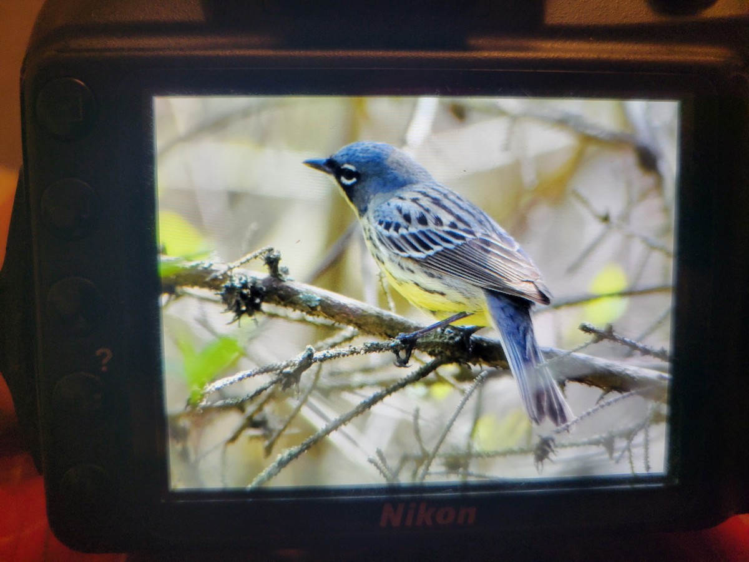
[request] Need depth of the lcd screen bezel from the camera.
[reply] about 0.087 m
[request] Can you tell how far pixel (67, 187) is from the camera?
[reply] about 0.086 m
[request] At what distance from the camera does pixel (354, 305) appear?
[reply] about 0.098 m
